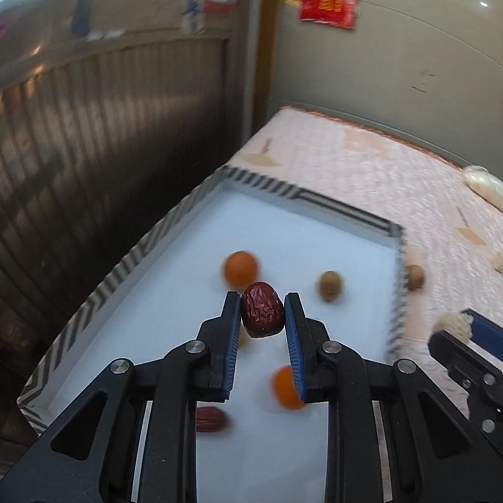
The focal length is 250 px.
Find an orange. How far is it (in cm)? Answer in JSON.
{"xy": [283, 387], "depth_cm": 13.6}
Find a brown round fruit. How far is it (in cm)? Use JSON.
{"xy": [211, 419], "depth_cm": 12.6}
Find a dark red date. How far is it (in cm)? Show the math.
Pixel: (260, 305)
Edge pixels: (256, 282), (267, 336)
Size in the image = √((267 − 256)² + (336 − 282)²) = 55 px
Physical size ≈ 2.7 cm
Depth = focal length × physical size / size in the image = 250 × 2.7 / 55 = 12.3 cm
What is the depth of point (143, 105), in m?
0.316
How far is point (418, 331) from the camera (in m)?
0.195
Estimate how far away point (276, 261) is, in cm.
24.0
